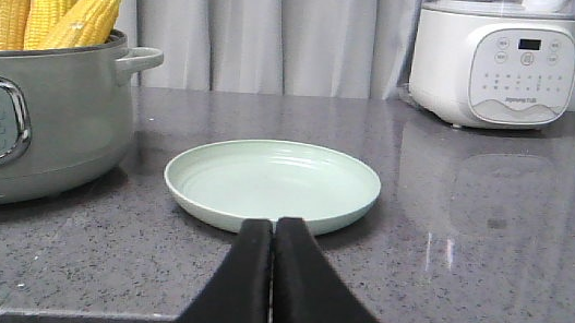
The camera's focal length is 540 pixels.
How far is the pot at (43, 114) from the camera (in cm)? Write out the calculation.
Actual span ≈ 12.1 cm
Edges: (36, 51), (52, 193)
Span in the image = √((52 − 36)² + (193 − 51)²) = 143 px
Distance = focal length × actual span ÷ span in the image = 540 × 12.1 ÷ 143 = 45.7 cm
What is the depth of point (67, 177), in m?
0.46
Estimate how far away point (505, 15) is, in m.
0.74
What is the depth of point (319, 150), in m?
0.58
